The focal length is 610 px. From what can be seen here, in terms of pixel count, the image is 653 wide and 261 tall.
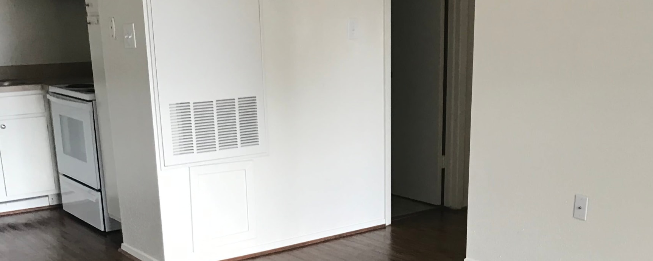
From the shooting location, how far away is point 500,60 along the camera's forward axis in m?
2.71

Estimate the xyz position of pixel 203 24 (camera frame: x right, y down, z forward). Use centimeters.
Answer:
(-58, -50, 290)

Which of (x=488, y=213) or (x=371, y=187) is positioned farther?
(x=371, y=187)

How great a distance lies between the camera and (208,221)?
10.1ft

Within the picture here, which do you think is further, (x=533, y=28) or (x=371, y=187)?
(x=371, y=187)

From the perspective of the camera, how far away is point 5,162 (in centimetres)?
414

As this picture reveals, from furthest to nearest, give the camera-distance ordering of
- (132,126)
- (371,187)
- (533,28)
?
(371,187) > (132,126) > (533,28)

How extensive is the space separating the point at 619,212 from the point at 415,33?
2099mm

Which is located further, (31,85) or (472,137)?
(31,85)

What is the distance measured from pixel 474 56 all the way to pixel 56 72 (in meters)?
3.43

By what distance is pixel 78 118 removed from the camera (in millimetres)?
3709

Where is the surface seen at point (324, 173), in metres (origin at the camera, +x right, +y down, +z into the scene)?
(-0.01, 0.24, 3.43)

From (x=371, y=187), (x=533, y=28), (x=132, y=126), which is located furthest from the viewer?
(x=371, y=187)

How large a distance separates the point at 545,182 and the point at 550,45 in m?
0.59

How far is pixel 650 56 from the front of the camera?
2.24m

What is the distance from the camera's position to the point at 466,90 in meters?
3.95

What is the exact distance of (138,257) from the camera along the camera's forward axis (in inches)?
127

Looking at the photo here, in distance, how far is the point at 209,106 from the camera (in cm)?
298

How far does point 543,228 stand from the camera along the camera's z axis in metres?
2.65

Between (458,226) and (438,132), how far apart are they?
27.9 inches

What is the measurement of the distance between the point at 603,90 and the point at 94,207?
2.93m

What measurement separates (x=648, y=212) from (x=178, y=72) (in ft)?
6.93

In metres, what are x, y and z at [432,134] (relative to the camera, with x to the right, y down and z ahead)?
(0.73, 0.02, 4.15)
